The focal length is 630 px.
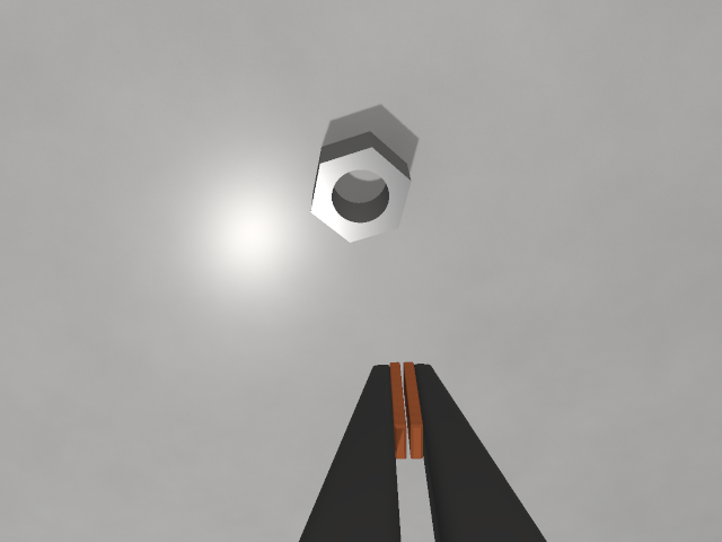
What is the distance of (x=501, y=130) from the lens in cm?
27.3

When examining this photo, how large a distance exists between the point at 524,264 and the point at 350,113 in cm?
11.3

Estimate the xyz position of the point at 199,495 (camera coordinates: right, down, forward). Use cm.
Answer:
(-9.9, 13.7, 38.6)

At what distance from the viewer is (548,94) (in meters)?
0.266

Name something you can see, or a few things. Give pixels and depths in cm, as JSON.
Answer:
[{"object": "nut", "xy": [368, 212], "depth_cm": 27.9}]

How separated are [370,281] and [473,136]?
3.38 inches

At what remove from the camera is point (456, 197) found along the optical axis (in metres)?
0.289

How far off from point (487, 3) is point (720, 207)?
0.485ft

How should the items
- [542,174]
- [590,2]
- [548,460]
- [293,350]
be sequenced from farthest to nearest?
[548,460], [293,350], [542,174], [590,2]

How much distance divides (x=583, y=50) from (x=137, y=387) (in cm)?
27.4

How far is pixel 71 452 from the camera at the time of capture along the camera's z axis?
1.197ft

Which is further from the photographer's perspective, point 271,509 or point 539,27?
point 271,509

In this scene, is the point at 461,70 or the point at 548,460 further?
the point at 548,460

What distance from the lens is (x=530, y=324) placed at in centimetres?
32.7

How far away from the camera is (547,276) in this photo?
31.2 cm

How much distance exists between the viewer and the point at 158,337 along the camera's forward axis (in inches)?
12.79

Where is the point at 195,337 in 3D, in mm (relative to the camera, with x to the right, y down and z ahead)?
(-85, 34, 325)

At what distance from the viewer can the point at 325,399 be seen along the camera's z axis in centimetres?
34.9
